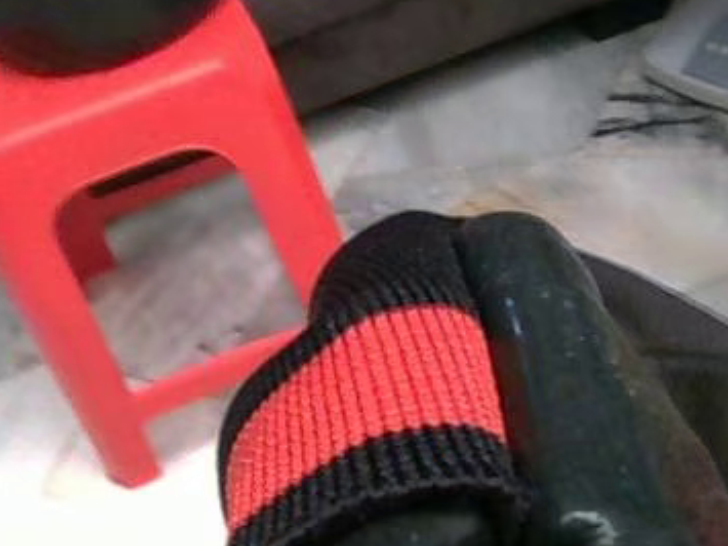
Compute the norm of the vector from the black cloth at [364, 388] to the point at [394, 13]. (in millimetres) Format: JSON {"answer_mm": 1010}
Depth of the black cloth at [364, 388] from the viewer, in millimetres? Format: JSON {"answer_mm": 62}
Find the distance between the point at [690, 267] and the point at [620, 198]. (in millimetres) Format: JSON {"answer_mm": 132}
Please compare the point at [236, 134] and the point at [620, 198] and say which is nearer to the camera. Format: JSON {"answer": "point at [236, 134]"}
closer one? the point at [185, 56] / the point at [394, 13]
Format: JSON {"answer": "point at [185, 56]"}
